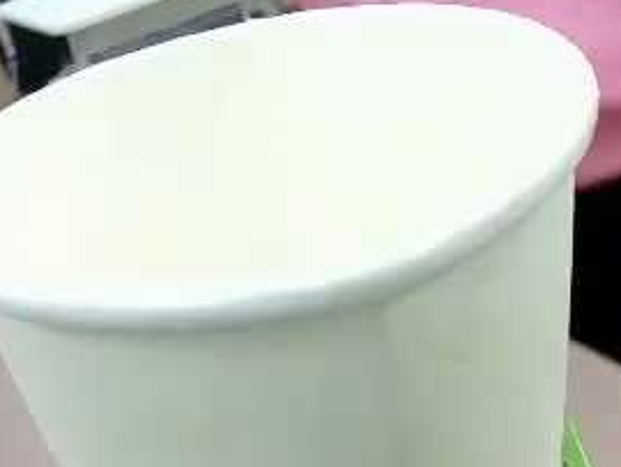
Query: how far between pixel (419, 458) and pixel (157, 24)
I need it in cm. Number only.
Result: 173.0
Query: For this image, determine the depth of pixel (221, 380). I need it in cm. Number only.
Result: 6.6
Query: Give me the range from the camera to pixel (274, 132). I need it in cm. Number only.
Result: 12.8
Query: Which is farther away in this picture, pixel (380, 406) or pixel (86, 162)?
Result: pixel (86, 162)
